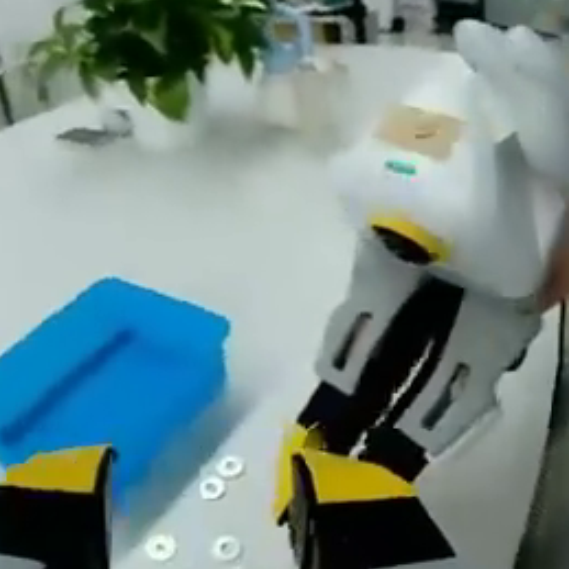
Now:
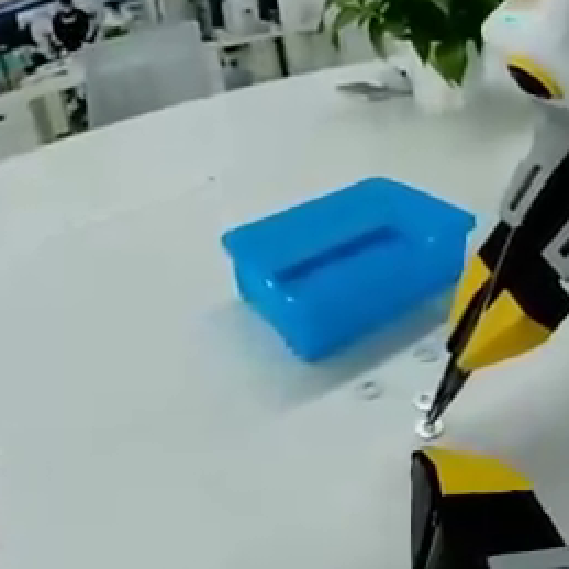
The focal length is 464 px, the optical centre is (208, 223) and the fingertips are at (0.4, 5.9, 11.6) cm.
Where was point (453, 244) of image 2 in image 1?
[208, 353]
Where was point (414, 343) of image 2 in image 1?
[193, 480]
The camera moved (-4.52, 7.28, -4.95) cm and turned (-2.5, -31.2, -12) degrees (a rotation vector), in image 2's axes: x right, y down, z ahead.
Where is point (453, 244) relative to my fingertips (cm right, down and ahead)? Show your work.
Match in image 1: (208, 353)
Lens distortion: large, but it mostly cancels out here
Corrected for the turn = (208, 353) rotated by (2.5, 31.2, 12) degrees = (453, 375)
Shift in y = 375 - 244 = 131 px
Pixels from centre = 375 - 223 = 152 px
Depth = (focal length * move down - pixels from centre * move ahead) / shift = (464 * 7.28 - 152 * (-4.95)) / 131 = (3377.92 - (-752.4)) / 131 = 4130.32 / 131 = 31.5 cm
Right of the camera: about 18.5 cm
Down from the camera: about 1.6 cm
Offset = (right, down, depth) - fingertips = (18.5, 1.6, 31.5) - (0.4, 5.9, 11.6) = (18.1, -4.3, 19.9) cm
Between the fingers? no
